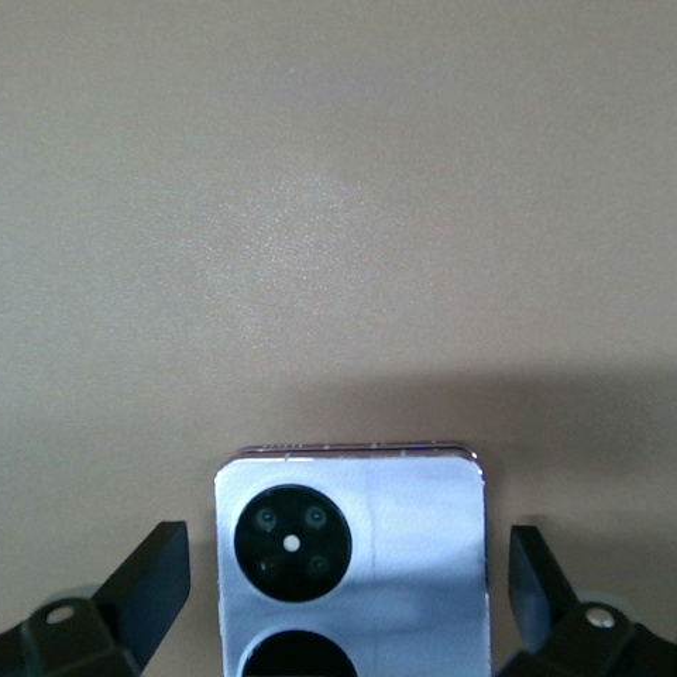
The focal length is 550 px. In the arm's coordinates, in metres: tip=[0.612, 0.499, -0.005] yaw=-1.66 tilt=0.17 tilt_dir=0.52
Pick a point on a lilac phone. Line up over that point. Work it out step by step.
Lilac phone: pixel (350, 564)
Spot straight below the gripper: (354, 539)
Gap right in the image ≈ 0.001 m
Gap up in the image ≈ -0.002 m
Image right, in the arm's axes = (cos(yaw), sin(yaw)) = (cos(-1.66), sin(-1.66)) = (-0.089, -0.996)
Image up, in the arm's axes = (-sin(yaw), cos(yaw)) = (0.996, -0.089)
Move = gap right × image right + gap up × image up = 0.001 × (-0.089, -0.996) + (-0.002) × (0.996, -0.089) = (-0.002, -0.001) m
New position = tip + move = (0.612, 0.499) + (-0.002, -0.001) = (0.610, 0.498) m
Distance to move = √((-0.002)² + (-0.001)²) = 0.002 m
Lined up to begin with (within 0.02 m)? 0.002 < 0.02, so yes
